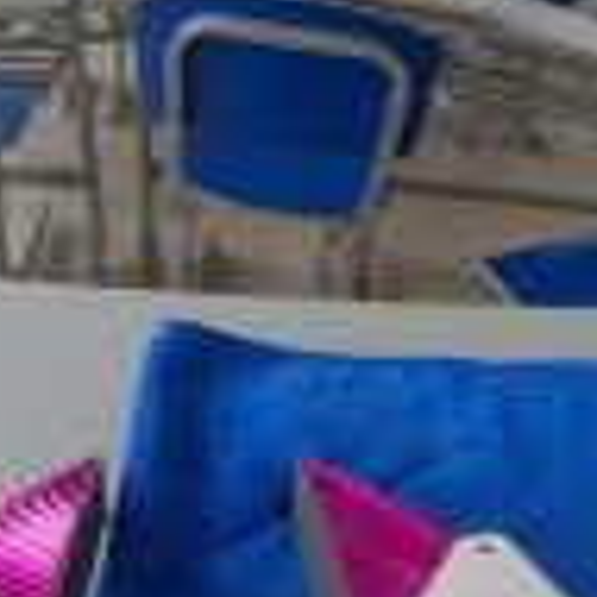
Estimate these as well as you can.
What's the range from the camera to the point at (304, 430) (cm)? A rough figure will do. Approximately 21 cm.
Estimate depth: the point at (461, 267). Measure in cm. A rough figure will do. I'd estimate 162 cm.
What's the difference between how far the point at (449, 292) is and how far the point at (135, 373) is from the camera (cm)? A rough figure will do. About 130 cm further away.
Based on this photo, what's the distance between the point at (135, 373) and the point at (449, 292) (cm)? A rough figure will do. Roughly 139 cm.
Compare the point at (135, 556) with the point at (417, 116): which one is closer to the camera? The point at (135, 556) is the nearer one.
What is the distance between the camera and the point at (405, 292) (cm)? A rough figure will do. 149 cm.
